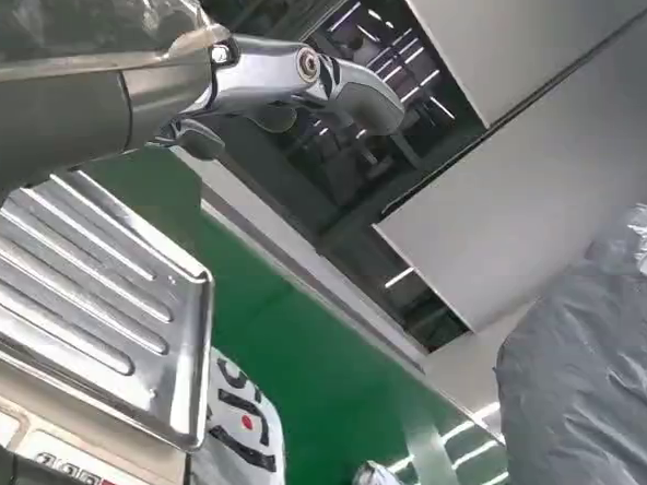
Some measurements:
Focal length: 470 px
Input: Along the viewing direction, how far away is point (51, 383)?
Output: 0.32m
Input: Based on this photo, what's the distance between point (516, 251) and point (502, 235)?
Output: 0.16m
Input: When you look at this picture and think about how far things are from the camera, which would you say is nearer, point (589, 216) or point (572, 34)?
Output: point (572, 34)
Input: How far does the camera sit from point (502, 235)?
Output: 3.07m
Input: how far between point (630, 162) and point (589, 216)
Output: 0.38m
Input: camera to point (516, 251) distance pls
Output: 3.13m
